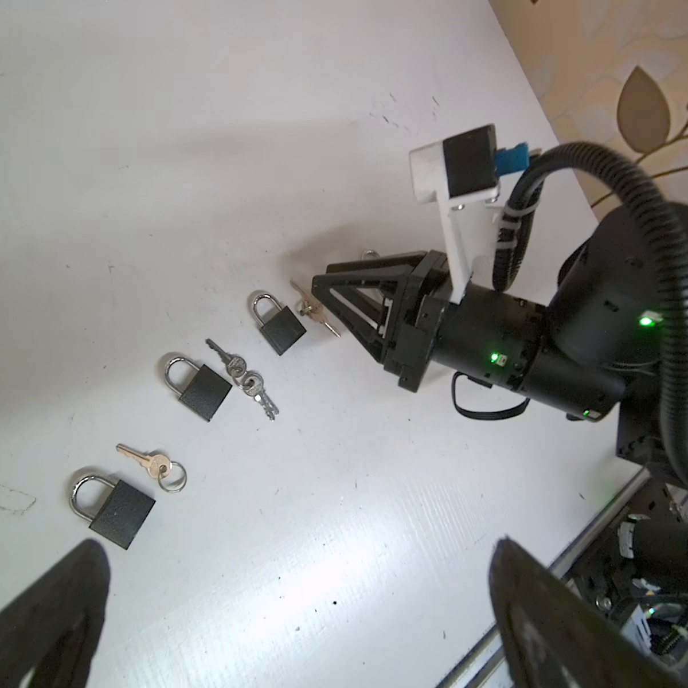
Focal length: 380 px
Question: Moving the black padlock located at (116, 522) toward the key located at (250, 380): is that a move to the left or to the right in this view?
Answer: Right

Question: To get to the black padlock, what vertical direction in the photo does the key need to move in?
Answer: Down

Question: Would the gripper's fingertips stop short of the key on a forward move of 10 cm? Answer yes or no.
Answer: Yes

